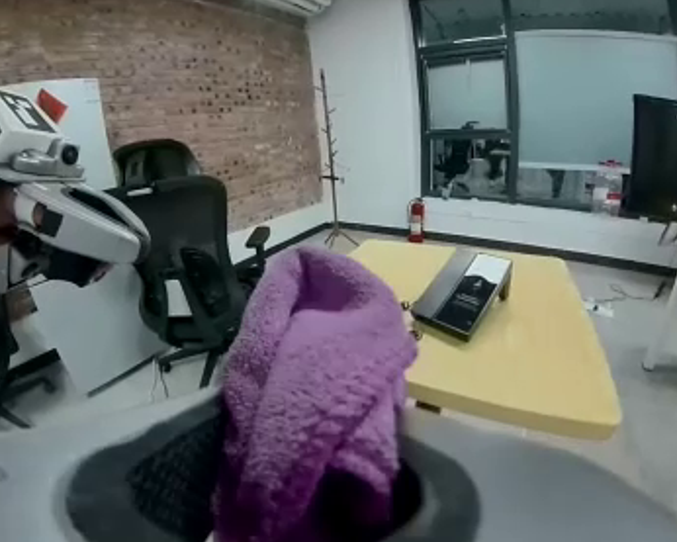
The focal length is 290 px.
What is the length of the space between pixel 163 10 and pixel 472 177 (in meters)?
2.958

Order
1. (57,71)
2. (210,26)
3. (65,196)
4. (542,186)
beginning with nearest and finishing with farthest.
(65,196) < (57,71) < (210,26) < (542,186)

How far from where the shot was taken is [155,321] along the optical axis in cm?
98.9

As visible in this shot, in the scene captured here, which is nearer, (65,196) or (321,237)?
(65,196)

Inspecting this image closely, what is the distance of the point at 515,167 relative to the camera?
250.1 cm

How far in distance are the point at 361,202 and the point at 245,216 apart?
1.299 m

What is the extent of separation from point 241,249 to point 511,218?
239.8cm

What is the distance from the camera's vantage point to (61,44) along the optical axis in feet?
3.032

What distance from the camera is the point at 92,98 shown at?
837 millimetres

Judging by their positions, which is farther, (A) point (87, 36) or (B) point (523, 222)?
(B) point (523, 222)

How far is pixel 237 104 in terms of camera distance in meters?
2.097

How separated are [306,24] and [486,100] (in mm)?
1979

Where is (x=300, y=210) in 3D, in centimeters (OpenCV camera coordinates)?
(-39.0, -63.7, 304.8)

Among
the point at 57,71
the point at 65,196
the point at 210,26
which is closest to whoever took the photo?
the point at 65,196

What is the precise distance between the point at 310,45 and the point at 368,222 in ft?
6.607

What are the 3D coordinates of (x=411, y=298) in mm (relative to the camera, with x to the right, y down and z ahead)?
(153, 57, 625)

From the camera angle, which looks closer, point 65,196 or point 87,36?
point 65,196

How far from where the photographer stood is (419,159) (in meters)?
2.822

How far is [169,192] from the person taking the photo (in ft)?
2.511

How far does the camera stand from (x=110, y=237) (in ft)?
0.512

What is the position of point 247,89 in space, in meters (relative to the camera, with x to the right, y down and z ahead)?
(-0.716, -1.532, 2.141)

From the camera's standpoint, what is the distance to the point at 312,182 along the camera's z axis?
312.6cm

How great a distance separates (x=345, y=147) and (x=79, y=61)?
2.471 meters
